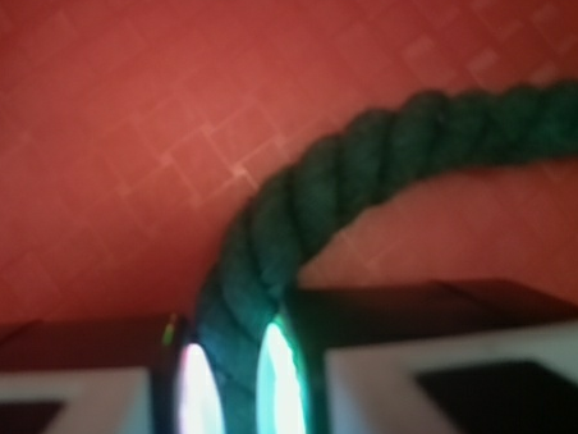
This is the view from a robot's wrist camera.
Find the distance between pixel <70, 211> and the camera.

Approximately 0.061 m

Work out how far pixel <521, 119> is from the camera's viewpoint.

Approximately 0.069 m

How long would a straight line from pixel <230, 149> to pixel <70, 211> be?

Approximately 0.027 m

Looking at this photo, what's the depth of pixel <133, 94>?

Approximately 0.063 m

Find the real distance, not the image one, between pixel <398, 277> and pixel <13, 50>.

Approximately 0.071 m

